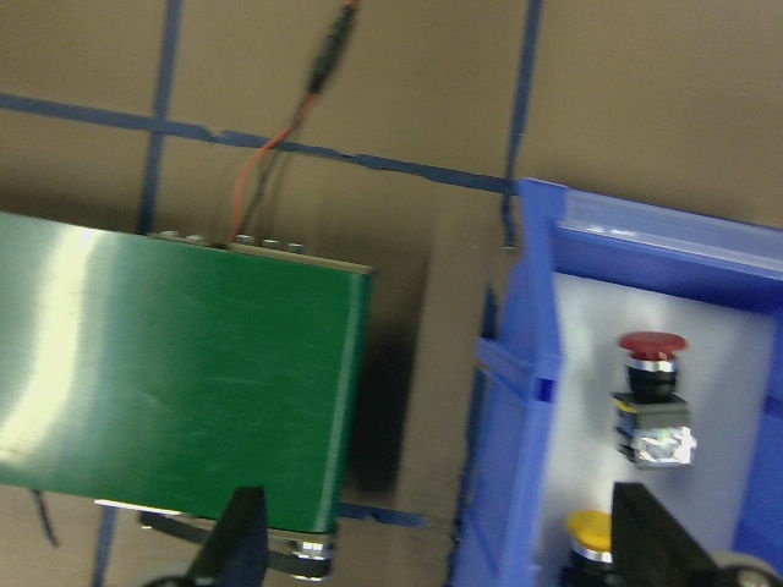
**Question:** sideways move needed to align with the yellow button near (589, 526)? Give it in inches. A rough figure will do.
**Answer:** 4 in to the right

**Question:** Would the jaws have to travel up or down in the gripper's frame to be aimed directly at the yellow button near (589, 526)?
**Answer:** down

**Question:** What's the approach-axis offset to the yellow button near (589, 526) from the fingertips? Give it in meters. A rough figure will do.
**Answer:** 0.19 m

